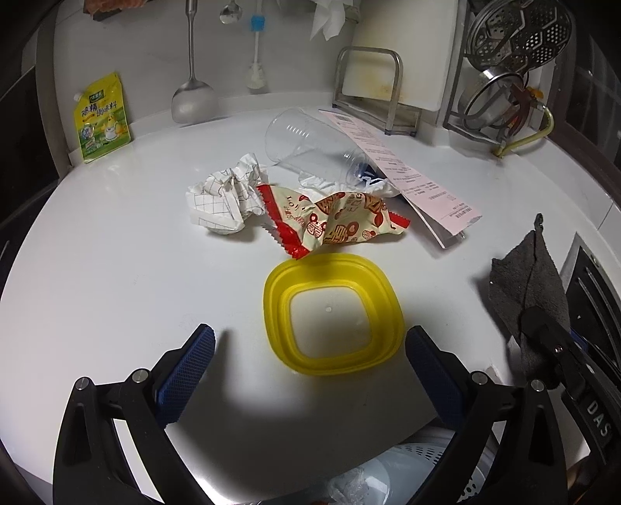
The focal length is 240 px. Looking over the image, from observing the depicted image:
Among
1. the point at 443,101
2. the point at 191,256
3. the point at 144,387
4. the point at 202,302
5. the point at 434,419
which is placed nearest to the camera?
the point at 144,387

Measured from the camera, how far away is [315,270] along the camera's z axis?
0.484 ft

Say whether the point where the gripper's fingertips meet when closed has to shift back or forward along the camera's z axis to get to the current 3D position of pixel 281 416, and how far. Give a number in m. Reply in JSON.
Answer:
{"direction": "back", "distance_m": 0.032}

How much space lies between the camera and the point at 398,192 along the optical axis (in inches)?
6.95

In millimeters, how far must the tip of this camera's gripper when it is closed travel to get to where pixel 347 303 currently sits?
28

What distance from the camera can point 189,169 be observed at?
0.254m

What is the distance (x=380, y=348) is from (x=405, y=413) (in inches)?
1.59

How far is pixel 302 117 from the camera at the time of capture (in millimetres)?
220

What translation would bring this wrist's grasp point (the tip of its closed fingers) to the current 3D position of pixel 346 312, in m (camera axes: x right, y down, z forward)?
(0.022, -0.003, 0.010)

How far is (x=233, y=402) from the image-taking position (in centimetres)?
10.0

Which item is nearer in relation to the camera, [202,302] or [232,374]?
[232,374]

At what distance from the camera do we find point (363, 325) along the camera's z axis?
0.445 ft

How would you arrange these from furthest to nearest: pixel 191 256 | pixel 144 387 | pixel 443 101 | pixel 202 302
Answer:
1. pixel 443 101
2. pixel 191 256
3. pixel 202 302
4. pixel 144 387

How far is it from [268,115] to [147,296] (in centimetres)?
43.5

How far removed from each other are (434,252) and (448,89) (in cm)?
37.2

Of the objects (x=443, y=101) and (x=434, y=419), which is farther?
(x=443, y=101)

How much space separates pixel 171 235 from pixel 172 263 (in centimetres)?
3.4

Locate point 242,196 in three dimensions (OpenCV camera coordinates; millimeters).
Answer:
(-49, -45, 161)

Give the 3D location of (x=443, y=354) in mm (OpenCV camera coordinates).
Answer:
(54, 38, 81)

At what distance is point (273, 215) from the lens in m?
0.110

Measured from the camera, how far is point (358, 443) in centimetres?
9.0

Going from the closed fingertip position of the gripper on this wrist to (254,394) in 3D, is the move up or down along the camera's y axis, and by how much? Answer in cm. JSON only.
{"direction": "down", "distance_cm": 3.4}

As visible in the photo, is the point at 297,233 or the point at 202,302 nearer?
the point at 297,233

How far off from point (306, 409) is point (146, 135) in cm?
56.7

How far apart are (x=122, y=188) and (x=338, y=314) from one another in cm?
30.4

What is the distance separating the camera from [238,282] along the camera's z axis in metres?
0.151

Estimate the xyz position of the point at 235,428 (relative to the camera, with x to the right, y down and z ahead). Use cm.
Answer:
(-3.7, 8.3, 9.1)
